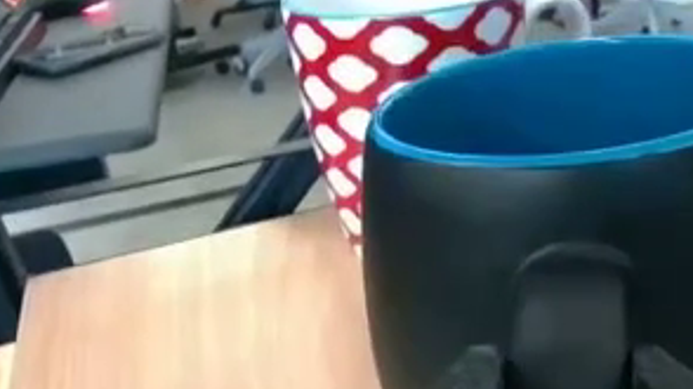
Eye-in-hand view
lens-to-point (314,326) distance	28.0 cm
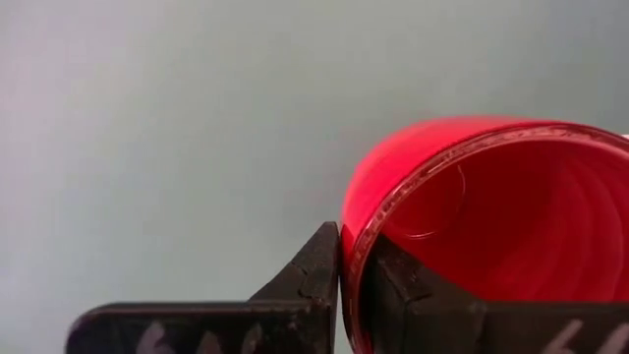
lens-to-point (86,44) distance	16.2 cm
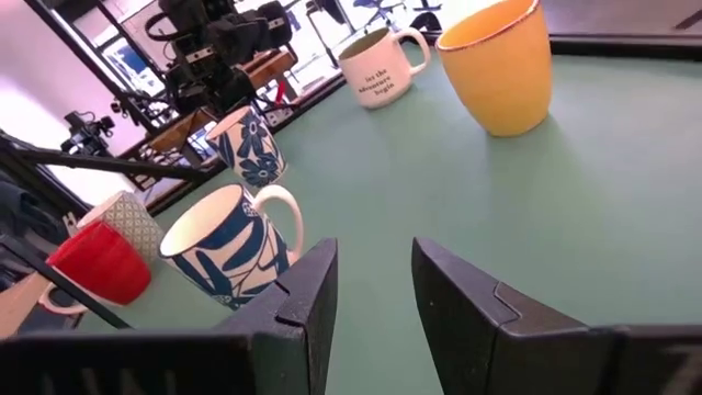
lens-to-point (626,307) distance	17.2 cm
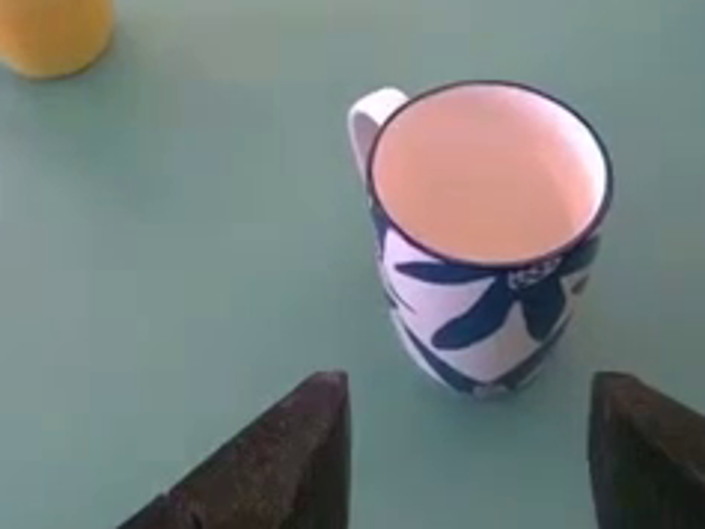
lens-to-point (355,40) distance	52.3 cm
